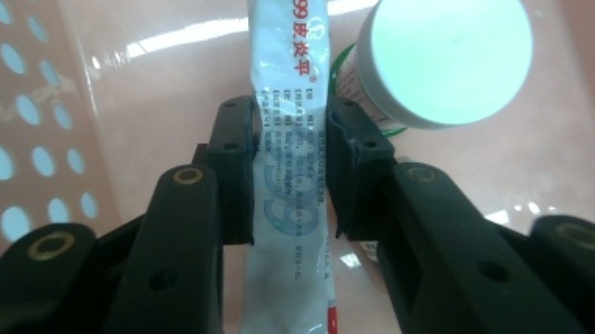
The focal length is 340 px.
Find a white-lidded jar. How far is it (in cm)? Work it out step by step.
Location: (433, 71)
Edge pixels: (376, 5), (505, 104)
Apparent size = √((505 - 376)² + (104 - 5)²) = 163 px
True size ≈ 3.9 cm
Distance = focal length · true size / apparent size = 340 · 3.9 / 163 = 8.1 cm
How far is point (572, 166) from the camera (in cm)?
13.8
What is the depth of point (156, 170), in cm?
13.2
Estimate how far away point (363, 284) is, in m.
0.14
